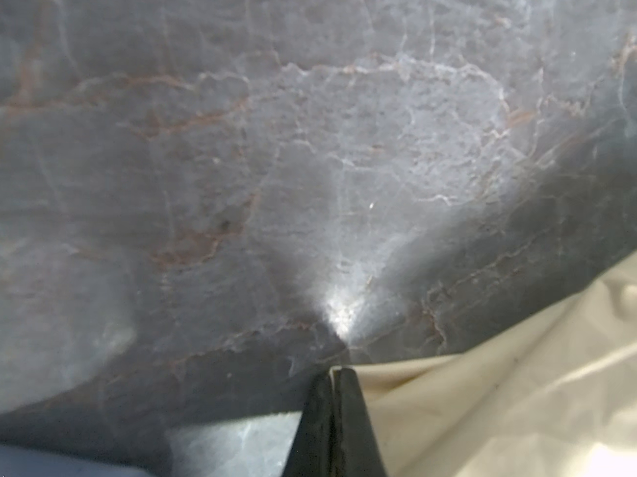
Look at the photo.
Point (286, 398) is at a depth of 3.8 in.
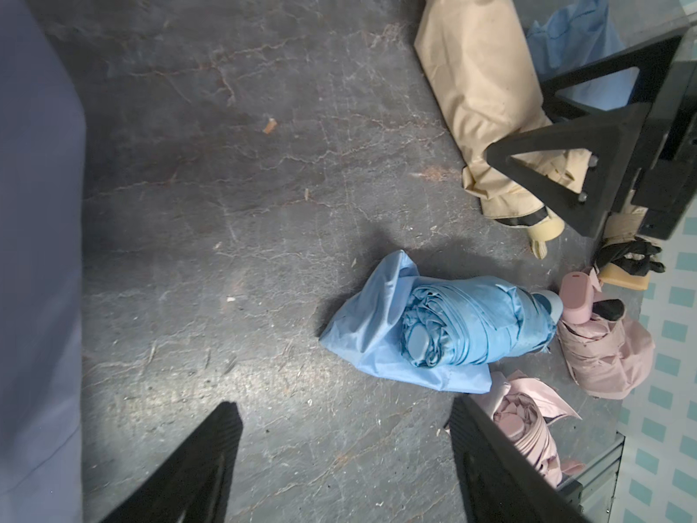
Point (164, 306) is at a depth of 5.5 in.
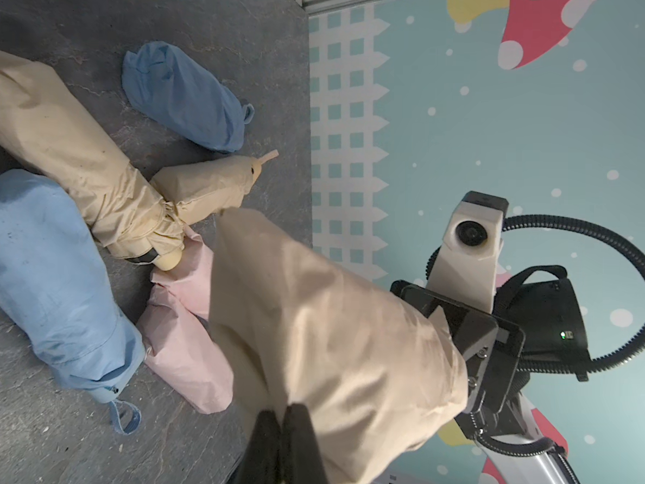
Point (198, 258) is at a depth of 13.9 in.
